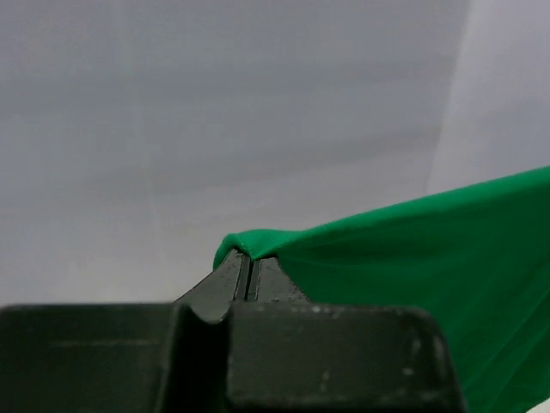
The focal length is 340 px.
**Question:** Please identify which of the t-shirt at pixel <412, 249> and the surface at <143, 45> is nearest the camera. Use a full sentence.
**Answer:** Of the t-shirt at pixel <412, 249> and the surface at <143, 45>, the lower depth value goes to the t-shirt at pixel <412, 249>.

